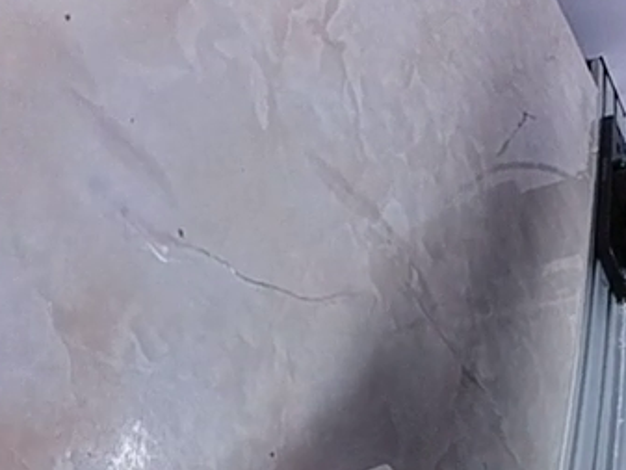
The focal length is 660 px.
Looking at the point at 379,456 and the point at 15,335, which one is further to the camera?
the point at 379,456

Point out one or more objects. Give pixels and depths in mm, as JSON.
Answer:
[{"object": "counter", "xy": [130, 210], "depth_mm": 132}]

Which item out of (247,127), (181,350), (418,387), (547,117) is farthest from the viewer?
(547,117)

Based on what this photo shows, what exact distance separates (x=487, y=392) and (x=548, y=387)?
66mm

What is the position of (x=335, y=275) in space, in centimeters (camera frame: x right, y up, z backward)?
(0.6, -1.1, -18.0)

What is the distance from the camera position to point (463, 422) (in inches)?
8.34

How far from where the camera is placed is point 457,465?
201 mm

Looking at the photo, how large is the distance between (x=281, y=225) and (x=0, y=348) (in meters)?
0.082

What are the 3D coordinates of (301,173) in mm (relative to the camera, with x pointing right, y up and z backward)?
(-3, 17, -180)

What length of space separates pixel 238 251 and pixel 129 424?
51 millimetres

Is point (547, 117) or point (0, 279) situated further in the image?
point (547, 117)

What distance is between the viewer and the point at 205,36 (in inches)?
6.44

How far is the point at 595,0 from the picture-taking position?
23.36 inches

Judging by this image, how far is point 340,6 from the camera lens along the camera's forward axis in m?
0.223

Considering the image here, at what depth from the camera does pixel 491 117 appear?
30.9 cm

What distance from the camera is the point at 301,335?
163 mm

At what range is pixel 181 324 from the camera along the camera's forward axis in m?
0.134

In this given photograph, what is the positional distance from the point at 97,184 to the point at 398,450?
112 millimetres
